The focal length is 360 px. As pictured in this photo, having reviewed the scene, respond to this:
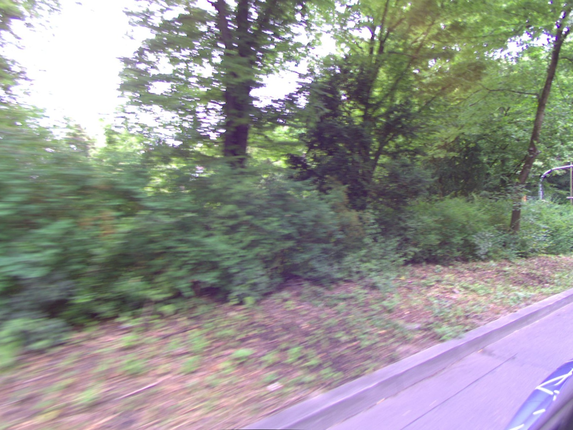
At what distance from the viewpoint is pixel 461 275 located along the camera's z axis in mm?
7493

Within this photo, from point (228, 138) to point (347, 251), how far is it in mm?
3090

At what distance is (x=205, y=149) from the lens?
24.1 ft

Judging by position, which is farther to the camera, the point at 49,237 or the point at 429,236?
the point at 429,236

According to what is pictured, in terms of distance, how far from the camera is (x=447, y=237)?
30.3 feet

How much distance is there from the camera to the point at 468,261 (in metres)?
9.47

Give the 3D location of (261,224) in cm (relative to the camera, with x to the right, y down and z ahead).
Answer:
(-34, 12, 487)

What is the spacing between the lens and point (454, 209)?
28.7 ft

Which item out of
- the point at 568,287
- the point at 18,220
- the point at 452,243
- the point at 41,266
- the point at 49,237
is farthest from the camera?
the point at 452,243

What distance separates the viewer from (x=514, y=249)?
1028cm

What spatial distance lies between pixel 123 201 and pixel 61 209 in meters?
0.68

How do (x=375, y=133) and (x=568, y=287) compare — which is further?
(x=375, y=133)

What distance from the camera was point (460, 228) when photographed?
9863 mm

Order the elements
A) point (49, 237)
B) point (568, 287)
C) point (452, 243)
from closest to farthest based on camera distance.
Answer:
point (49, 237) → point (568, 287) → point (452, 243)

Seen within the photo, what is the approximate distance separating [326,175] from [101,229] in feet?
20.3

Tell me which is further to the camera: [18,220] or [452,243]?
[452,243]

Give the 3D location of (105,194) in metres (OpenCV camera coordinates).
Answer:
(-1.90, -0.21, 3.60)

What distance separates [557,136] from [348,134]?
12.2 m

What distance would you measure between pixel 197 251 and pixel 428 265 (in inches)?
237

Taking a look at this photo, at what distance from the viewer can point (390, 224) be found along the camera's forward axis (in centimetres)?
888

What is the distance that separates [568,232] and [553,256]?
2986 millimetres

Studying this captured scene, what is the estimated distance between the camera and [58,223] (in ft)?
10.6

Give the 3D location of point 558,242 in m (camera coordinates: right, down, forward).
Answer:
(8.96, 0.86, 12.43)
